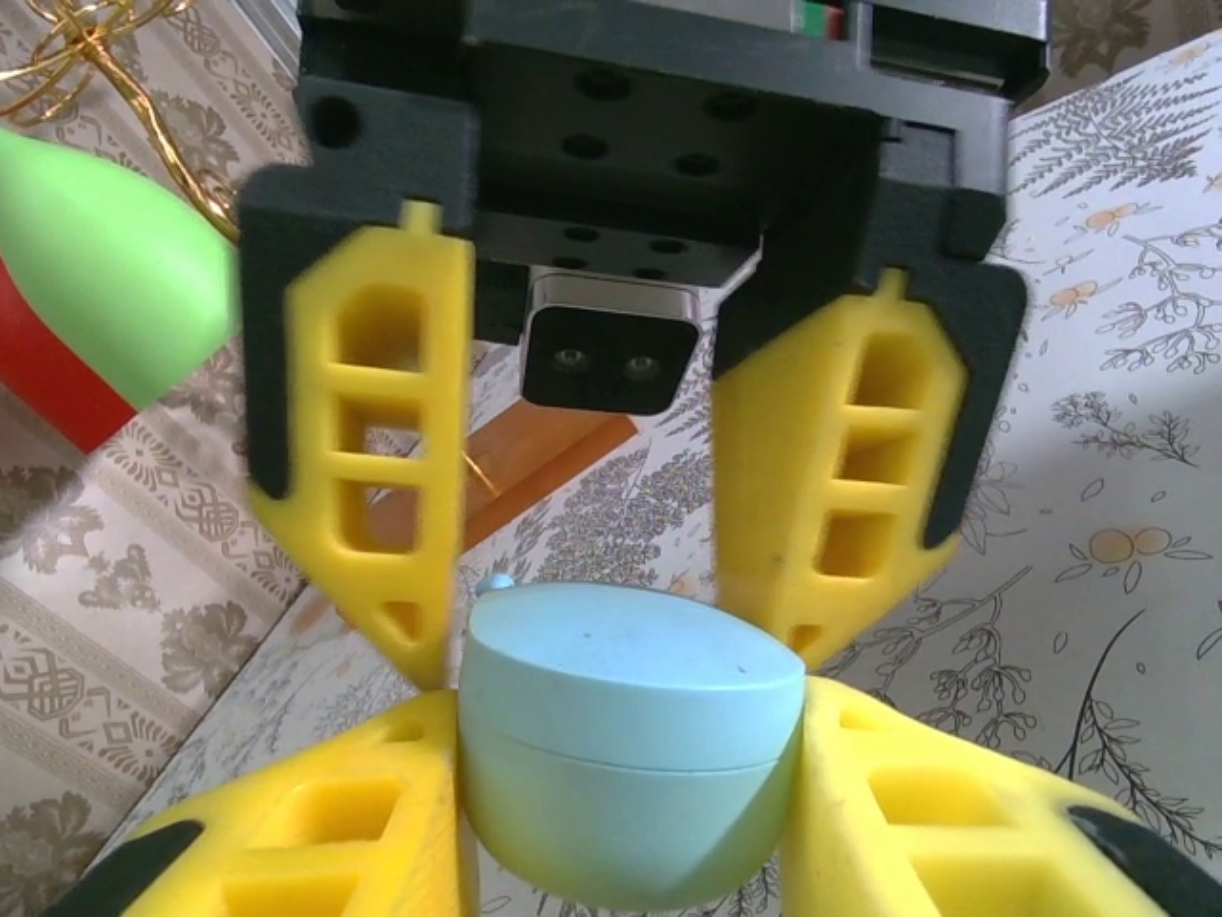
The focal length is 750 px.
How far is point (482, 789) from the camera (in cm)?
7.4
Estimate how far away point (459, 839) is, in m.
0.072
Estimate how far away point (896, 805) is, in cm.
6.9
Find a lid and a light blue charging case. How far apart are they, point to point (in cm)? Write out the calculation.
Lid: pixel (596, 673), depth ≈ 7.0 cm
Light blue charging case: pixel (631, 717), depth ≈ 6.8 cm
Offset across the image ≈ 0.5 cm
Depth offset = 7.0 - 6.8 = 0.2 cm
Straight-line distance = sqrt(offset across the image^2 + depth offset^2) = sqrt(0.5^2 + 0.2^2) = 0.5 cm
